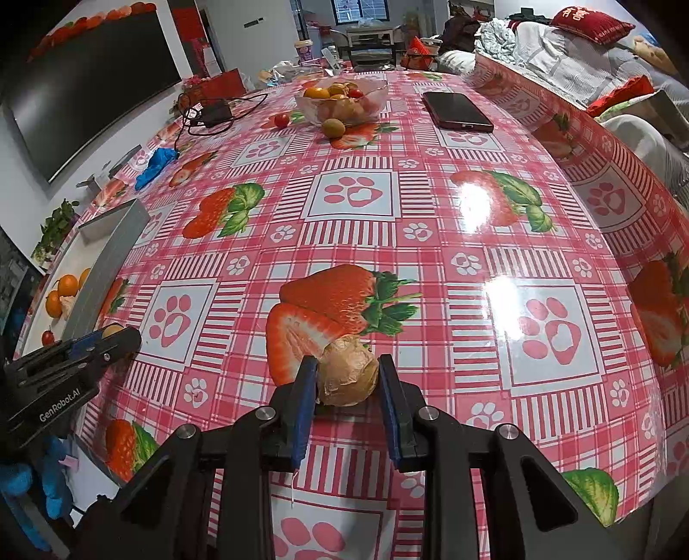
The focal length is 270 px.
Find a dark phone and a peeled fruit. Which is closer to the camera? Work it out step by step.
Dark phone: at (453, 111), depth ≈ 27.6 cm
Peeled fruit: at (348, 368), depth ≈ 9.8 cm
Comparison: 9.8 < 27.6
Closer: peeled fruit
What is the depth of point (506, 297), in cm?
13.7
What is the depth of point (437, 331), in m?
0.13
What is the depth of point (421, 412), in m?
0.07
